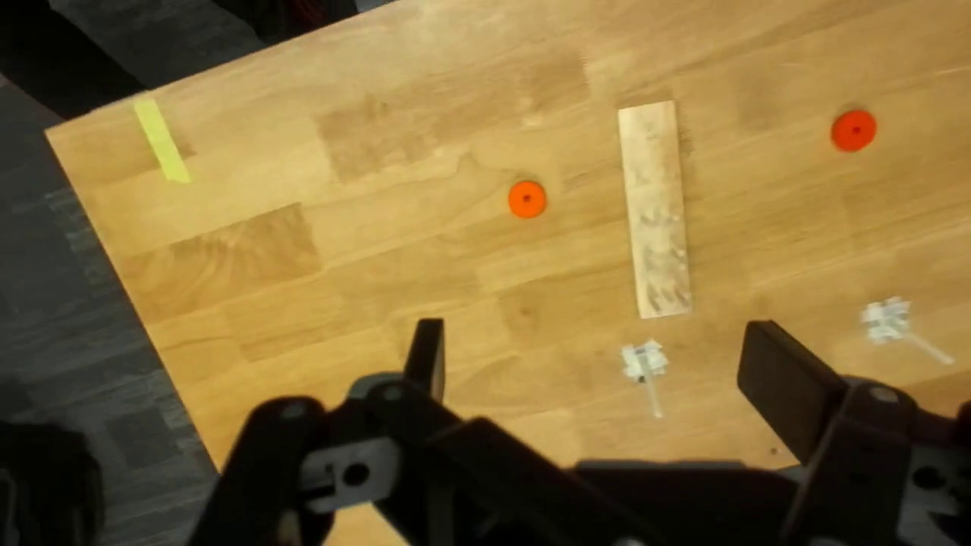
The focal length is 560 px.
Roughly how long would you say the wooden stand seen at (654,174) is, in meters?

0.218

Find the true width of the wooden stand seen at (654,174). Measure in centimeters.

5.6

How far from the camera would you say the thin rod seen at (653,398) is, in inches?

24.5

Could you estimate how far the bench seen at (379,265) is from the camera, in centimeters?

60.0

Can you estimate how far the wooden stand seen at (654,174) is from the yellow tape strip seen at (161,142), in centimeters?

50.3

